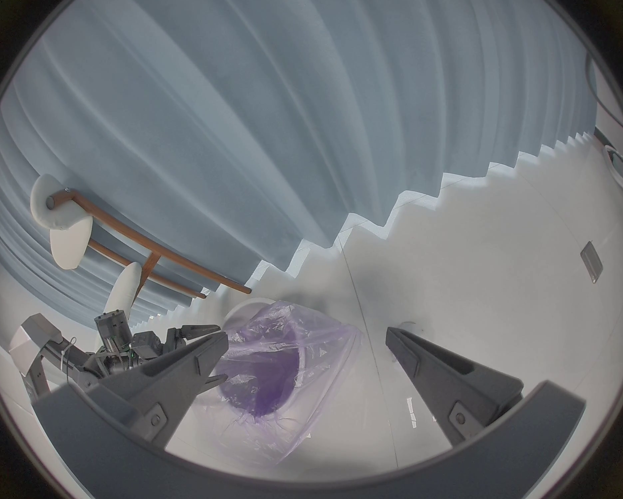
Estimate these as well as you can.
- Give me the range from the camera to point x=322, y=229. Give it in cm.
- About 50.6cm.
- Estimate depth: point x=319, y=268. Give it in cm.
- About 58.4cm.
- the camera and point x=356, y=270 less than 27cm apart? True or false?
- False.
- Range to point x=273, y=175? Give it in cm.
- About 35.1cm.
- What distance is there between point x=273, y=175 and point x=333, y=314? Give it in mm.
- About 406mm.
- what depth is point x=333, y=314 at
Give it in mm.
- About 492mm.
